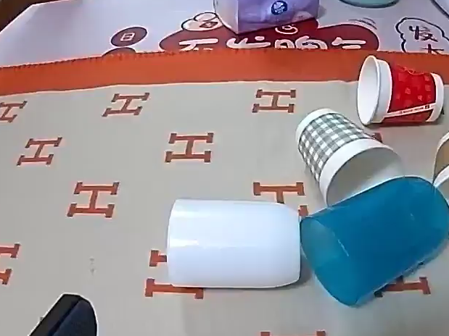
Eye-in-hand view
the blue plastic cup located at (386, 230) span: 11.5 cm.
grip width for the blue plastic cup located at (386, 230): 6.6 cm.
depth at the blue plastic cup located at (386, 230): 30.4 cm.
